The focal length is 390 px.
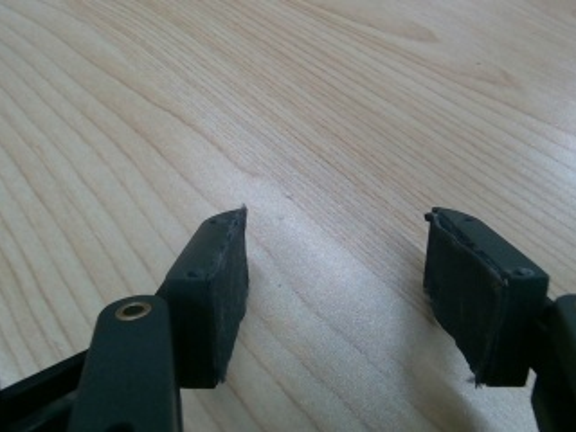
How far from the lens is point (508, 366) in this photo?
0.068 m

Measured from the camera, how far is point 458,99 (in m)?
0.138

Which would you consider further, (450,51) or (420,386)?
(450,51)

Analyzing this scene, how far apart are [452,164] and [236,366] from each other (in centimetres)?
9.0

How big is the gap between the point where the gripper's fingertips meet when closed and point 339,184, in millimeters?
21

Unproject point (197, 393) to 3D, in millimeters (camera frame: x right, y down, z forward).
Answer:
(-23, 44, 98)

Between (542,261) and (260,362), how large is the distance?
0.084 metres

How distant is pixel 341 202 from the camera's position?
4.78 inches

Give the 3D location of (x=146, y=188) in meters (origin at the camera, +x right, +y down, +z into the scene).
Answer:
(-0.045, -0.009, 0.128)

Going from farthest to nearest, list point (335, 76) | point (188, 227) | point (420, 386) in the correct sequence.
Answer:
point (335, 76), point (188, 227), point (420, 386)

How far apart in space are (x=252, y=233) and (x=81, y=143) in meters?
0.071

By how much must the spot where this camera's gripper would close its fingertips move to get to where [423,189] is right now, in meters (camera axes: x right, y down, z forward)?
(0.029, -0.015, 0.010)

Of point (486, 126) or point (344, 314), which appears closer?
point (344, 314)

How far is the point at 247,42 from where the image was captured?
0.159 m

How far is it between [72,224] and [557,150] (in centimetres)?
15.8

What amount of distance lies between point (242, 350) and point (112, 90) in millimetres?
109

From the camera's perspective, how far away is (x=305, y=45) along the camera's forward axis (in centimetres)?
15.6

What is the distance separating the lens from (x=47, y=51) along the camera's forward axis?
0.533 feet

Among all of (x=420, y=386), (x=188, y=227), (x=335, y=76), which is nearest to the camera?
(x=420, y=386)

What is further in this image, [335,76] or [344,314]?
[335,76]

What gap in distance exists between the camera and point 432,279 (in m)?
0.090

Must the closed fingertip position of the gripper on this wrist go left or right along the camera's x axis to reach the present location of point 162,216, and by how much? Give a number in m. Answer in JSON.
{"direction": "left", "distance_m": 0.052}

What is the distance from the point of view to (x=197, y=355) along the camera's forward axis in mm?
68

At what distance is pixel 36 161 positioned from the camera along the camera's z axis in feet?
0.445

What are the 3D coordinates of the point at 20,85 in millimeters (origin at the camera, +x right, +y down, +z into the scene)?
(-103, -50, 154)

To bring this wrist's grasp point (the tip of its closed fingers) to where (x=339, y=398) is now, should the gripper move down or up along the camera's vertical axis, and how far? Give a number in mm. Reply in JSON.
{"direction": "down", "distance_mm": 39}
